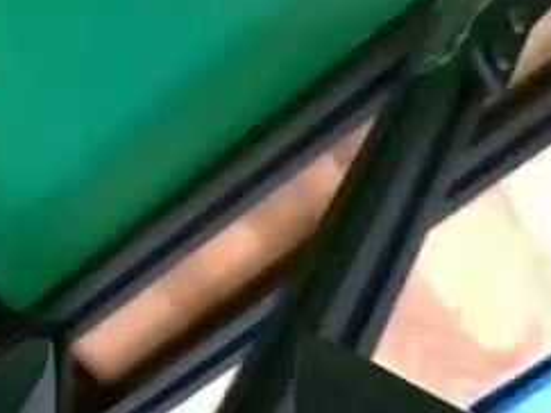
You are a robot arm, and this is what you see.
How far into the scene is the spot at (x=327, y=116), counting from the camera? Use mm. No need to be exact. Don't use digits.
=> two hundred ninety-three millimetres
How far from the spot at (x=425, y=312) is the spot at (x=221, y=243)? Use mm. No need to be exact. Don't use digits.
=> ninety-nine millimetres
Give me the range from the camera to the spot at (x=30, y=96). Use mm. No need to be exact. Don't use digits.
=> two hundred seventy-nine millimetres
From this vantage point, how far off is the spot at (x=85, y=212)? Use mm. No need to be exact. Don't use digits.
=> three hundred two millimetres
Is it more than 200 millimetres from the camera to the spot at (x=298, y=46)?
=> yes
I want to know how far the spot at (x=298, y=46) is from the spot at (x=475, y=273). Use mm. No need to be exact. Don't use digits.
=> one hundred twenty-eight millimetres
